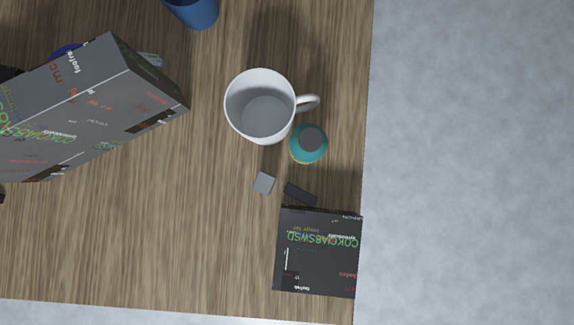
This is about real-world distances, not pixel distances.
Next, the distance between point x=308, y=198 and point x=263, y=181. 8.6 centimeters
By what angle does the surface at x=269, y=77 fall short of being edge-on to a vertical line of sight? 1 deg
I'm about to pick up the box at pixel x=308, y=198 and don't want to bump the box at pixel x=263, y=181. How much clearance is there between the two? 1.7 centimeters
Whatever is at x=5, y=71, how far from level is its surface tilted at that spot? 0 deg
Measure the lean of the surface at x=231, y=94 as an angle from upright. 1 deg
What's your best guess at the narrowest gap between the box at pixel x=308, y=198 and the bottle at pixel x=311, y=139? 3.5 centimeters
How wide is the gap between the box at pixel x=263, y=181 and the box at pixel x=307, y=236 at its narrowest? 2.4 centimeters
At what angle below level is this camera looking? 88 deg
